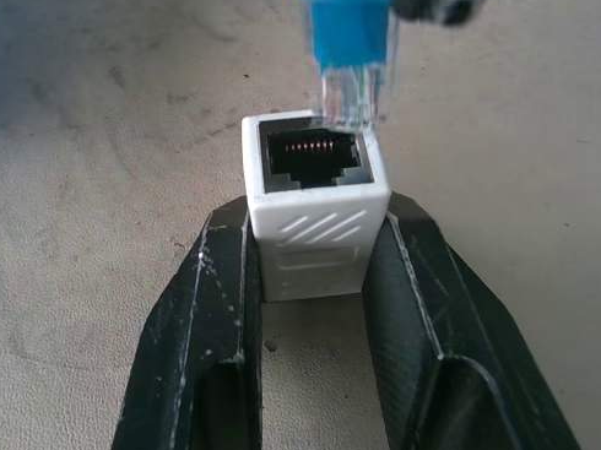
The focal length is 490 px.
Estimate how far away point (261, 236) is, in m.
0.076
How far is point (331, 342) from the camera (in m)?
0.087
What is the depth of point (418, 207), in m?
0.081
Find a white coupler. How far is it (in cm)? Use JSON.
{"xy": [313, 200], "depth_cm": 7.1}
